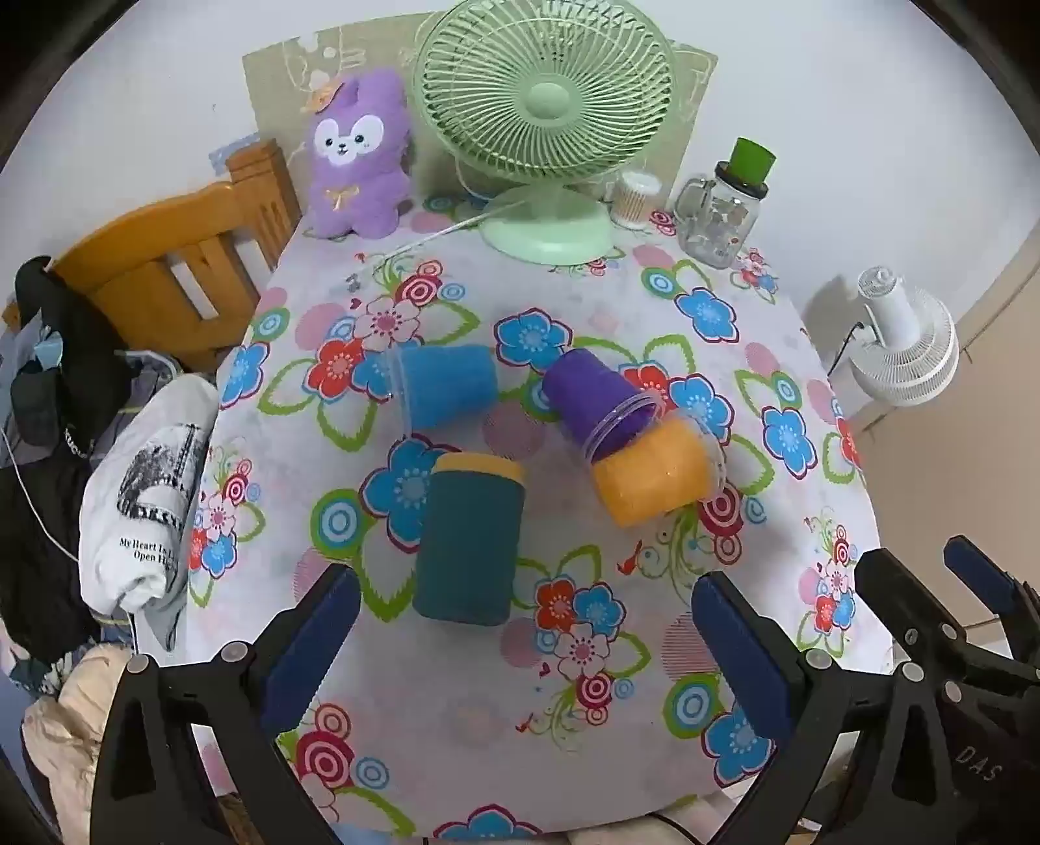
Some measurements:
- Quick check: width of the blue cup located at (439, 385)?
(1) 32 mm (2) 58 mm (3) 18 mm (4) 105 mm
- 2
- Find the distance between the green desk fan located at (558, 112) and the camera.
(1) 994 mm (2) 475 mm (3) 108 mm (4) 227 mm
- 4
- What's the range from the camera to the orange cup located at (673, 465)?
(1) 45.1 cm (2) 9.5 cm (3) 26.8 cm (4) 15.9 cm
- 3
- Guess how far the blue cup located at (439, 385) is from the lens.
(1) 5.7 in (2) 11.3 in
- 2
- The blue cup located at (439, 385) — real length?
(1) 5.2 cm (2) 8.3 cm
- 2
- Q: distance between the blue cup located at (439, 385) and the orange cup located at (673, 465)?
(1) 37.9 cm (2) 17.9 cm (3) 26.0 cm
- 2
